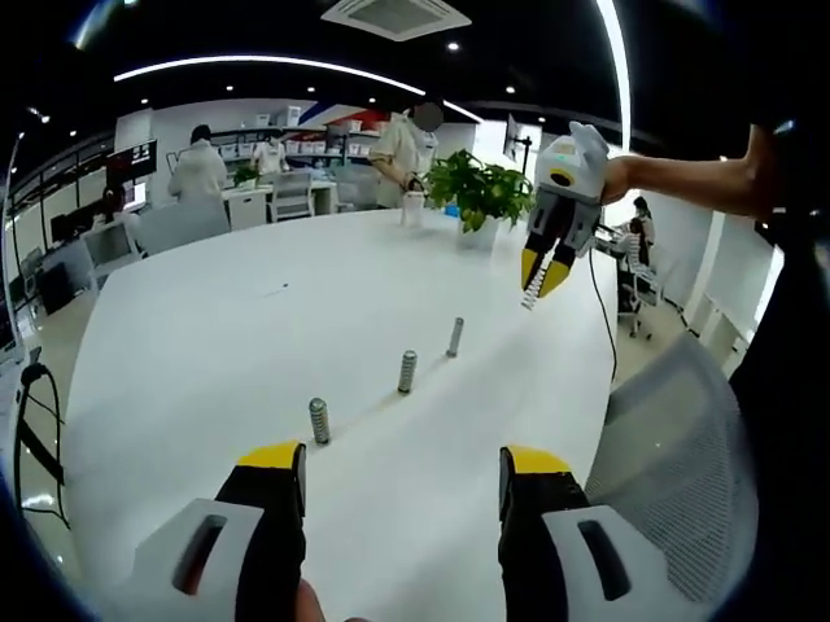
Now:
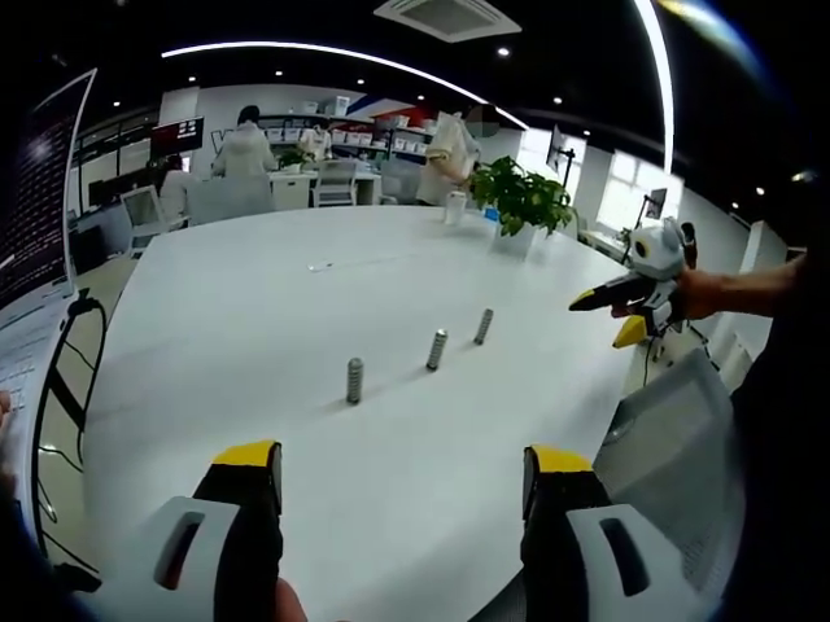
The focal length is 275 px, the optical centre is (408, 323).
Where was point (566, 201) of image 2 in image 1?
[527, 189]
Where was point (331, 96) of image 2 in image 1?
[283, 107]
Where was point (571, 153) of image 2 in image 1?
[527, 141]
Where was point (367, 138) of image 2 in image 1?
[321, 145]
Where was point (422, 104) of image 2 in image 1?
[373, 106]
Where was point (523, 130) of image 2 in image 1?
[476, 123]
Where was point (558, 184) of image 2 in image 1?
[518, 173]
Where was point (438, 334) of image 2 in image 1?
[406, 357]
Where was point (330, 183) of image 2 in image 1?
[286, 195]
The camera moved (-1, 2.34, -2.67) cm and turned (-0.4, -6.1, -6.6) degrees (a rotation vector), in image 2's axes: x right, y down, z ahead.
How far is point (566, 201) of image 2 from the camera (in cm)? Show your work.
In image 1: (527, 189)
Lens distortion: too large to triangulate
Depth ≈ 75.0 cm
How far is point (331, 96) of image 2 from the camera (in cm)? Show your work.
In image 1: (283, 107)
Lens distortion: too large to triangulate
Depth ≈ 409.8 cm
